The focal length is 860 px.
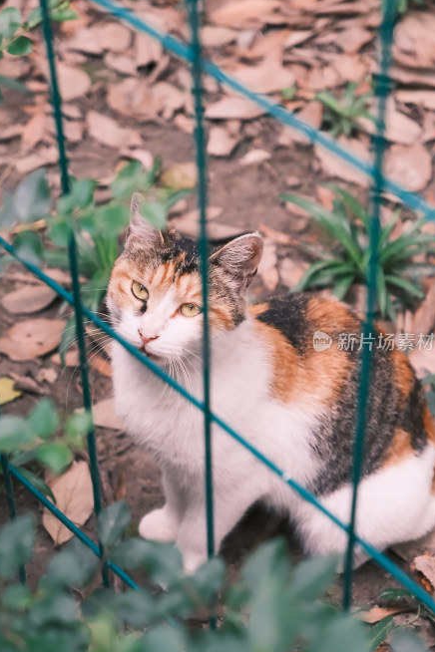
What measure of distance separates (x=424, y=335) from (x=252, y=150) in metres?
1.21

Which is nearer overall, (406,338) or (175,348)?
(175,348)

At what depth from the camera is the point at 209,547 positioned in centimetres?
147

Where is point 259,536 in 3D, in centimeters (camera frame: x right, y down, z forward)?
(13, 65, 264)

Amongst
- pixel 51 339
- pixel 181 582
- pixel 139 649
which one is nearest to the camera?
pixel 139 649

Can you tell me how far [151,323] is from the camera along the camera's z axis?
2.12 metres

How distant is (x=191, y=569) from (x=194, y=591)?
140 centimetres

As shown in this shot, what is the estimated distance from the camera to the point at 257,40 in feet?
13.7

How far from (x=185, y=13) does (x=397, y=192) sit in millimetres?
3188

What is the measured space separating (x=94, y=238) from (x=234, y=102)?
1.32 meters

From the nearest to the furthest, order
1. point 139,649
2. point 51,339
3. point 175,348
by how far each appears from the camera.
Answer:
point 139,649 → point 175,348 → point 51,339

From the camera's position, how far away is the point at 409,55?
4048mm

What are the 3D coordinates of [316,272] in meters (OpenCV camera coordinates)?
(0.37, -0.20, 3.27)

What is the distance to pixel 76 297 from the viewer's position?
1.44 meters

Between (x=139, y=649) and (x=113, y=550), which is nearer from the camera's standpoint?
(x=139, y=649)

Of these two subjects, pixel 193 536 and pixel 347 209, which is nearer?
pixel 193 536

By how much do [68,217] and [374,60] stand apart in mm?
3265

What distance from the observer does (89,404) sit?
4.94 feet

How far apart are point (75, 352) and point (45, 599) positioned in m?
2.01

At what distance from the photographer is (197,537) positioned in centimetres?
242

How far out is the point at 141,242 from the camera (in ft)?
7.48

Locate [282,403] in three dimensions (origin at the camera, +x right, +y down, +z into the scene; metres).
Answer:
(0.17, 0.21, 2.29)

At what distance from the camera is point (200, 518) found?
2420 millimetres
